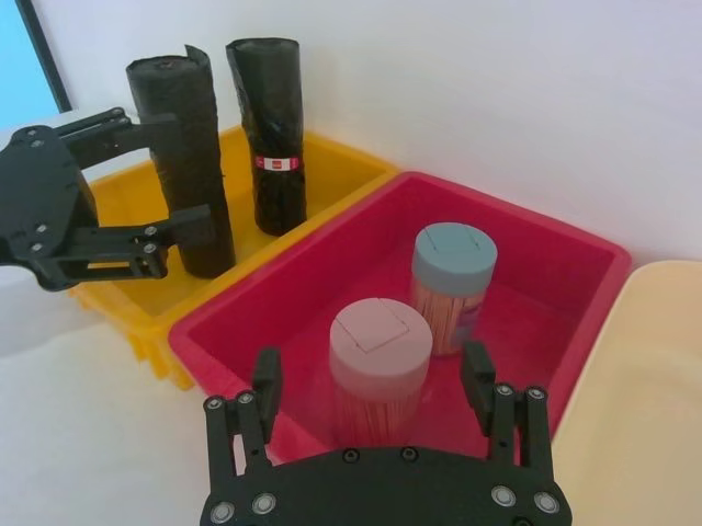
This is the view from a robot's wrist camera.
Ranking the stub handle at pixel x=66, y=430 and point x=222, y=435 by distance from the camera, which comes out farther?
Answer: not found
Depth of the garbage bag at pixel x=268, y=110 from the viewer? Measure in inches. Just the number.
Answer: 12.6
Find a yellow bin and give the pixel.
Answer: x=340, y=153
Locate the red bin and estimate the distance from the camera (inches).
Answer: x=527, y=219, 12.2 in
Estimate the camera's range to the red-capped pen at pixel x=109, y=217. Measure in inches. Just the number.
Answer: can't see any red-capped pen
